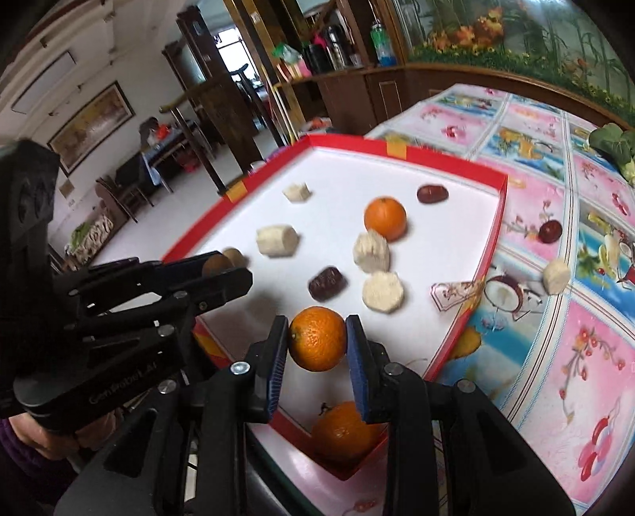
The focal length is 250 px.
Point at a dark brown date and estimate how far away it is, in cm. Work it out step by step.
Position in the image: (329, 282)
Edge pixels: (311, 296), (341, 273)
Span in pixels = √((341 − 311)² + (296 − 273)²) = 38 px
True span ≈ 2.5 cm
Depth = focal length × true span ÷ span in pixels = 250 × 2.5 ÷ 38 = 16.4 cm
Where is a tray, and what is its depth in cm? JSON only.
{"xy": [448, 242], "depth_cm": 17.0}
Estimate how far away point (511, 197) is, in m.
0.181
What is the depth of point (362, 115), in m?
1.335
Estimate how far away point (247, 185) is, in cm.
27.6
